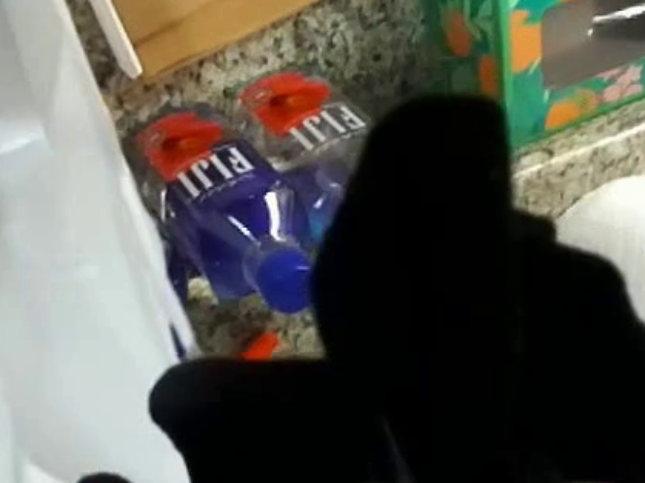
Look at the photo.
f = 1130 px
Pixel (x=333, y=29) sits 720 mm from the camera.
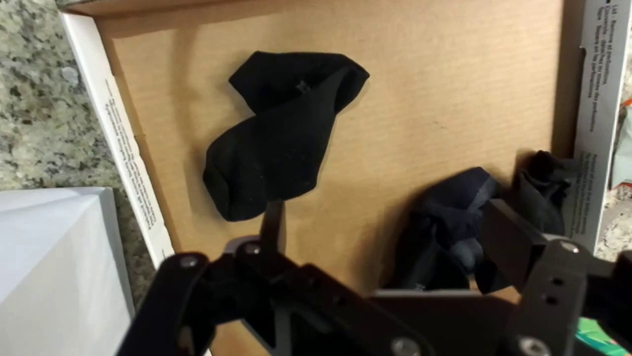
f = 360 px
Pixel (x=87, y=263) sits 232 mm from the camera.
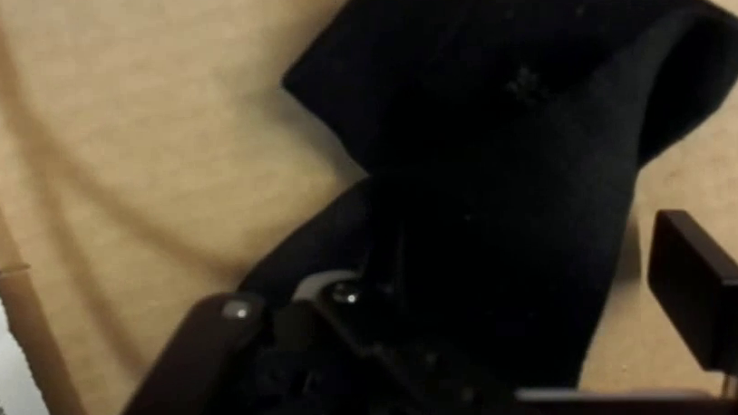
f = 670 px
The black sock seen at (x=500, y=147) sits 129 mm from the camera.
